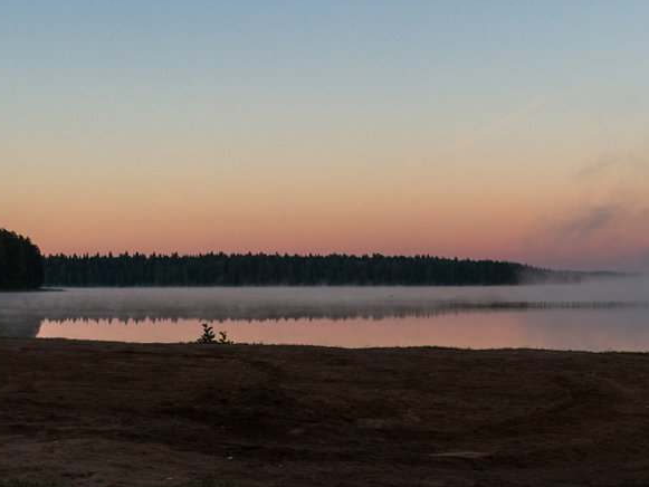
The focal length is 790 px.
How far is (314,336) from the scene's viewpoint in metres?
44.8

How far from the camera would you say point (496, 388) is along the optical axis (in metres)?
16.1

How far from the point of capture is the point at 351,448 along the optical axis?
12197 millimetres

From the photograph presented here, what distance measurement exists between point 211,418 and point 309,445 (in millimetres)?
2121

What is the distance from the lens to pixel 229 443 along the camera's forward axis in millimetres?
12291

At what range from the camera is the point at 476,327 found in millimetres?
52924

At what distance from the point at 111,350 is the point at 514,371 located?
9.37 m

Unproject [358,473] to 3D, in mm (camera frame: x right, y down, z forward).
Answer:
(491, 3125, 10882)

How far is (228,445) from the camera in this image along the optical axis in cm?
1223

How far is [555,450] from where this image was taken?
11978 mm

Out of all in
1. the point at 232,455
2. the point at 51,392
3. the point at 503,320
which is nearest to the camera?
the point at 232,455

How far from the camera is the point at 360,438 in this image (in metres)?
12.8

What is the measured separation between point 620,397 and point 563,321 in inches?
1784

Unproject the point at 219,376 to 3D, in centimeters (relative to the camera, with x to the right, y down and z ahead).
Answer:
(-205, 269, 1644)

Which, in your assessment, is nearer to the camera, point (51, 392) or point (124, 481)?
point (124, 481)

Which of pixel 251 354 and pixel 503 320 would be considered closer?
pixel 251 354

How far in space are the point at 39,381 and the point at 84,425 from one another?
3383 mm

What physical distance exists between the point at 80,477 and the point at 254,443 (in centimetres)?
304

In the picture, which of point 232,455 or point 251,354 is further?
point 251,354

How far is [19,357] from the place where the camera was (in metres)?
17.9

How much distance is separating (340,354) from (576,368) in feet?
18.6

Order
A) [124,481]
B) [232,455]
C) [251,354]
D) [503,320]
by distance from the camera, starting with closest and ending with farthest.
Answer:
[124,481] < [232,455] < [251,354] < [503,320]

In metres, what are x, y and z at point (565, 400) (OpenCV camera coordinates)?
(4.73, 3.08, 15.02)
